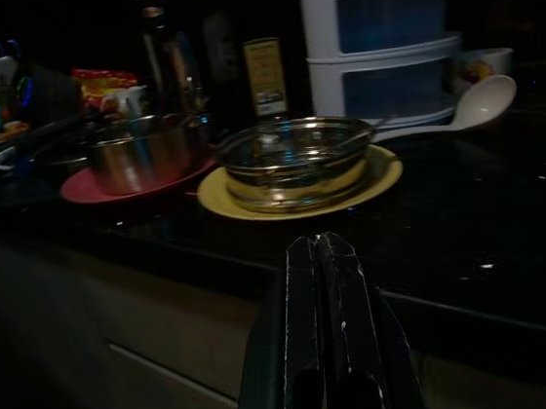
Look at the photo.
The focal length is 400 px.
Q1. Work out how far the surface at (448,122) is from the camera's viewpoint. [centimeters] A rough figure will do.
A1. 57 cm

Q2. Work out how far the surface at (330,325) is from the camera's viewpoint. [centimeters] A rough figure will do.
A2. 7 cm

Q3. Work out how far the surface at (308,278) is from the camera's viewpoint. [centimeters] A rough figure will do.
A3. 8 cm

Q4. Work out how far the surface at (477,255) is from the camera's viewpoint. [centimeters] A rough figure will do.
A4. 28 cm

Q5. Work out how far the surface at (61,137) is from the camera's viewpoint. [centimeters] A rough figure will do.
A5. 84 cm

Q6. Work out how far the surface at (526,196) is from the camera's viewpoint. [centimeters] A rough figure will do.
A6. 34 cm

